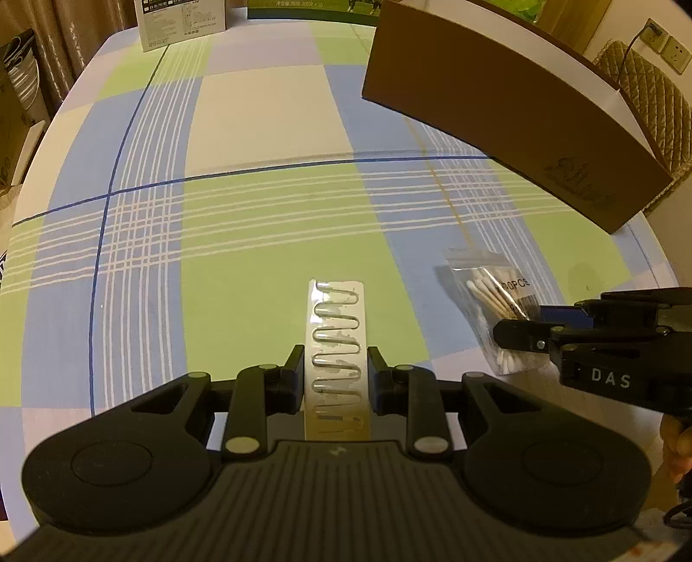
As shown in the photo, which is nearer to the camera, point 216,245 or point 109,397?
point 109,397

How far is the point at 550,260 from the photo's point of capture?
9.93 inches

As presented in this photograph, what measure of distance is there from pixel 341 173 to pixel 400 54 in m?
0.14

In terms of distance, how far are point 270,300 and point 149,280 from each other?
88 millimetres

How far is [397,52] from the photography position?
0.25 m

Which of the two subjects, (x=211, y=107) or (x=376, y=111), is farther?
(x=376, y=111)

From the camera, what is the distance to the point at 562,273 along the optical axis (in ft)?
0.81

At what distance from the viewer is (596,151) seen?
0.22 meters

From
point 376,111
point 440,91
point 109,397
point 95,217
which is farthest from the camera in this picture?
point 376,111

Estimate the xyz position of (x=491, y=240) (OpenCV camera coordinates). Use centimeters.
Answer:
(12.9, -3.0, 25.1)

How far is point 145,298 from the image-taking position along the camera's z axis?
18.9cm

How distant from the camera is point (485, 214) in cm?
26.4

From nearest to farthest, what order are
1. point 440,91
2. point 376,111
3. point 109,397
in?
point 109,397, point 440,91, point 376,111

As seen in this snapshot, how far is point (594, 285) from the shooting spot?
0.25 m

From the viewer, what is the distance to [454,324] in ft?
0.69

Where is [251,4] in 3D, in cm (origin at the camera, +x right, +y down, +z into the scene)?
(-14.2, -44.1, 37.0)

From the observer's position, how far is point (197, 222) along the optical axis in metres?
0.22

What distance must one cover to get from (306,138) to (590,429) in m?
0.29

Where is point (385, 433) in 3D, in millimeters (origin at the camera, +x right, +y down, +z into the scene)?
(27, 90, 168)

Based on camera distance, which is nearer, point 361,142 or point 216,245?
point 216,245

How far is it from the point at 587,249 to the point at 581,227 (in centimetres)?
2.9

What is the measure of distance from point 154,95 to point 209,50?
0.12 meters

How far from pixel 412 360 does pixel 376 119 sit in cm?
23.7
